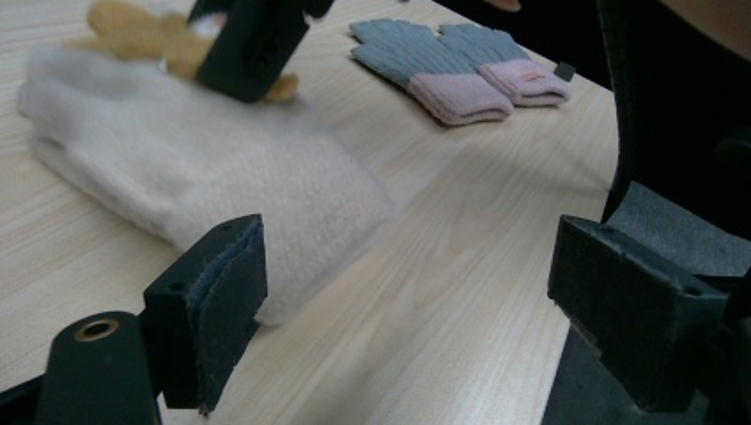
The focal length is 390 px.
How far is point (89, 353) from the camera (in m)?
0.054
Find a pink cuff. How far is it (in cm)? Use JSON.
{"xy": [519, 77], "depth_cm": 34.8}
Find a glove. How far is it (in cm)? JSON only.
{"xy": [192, 158], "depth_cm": 13.7}
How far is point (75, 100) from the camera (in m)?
0.146
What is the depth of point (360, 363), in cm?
15.4
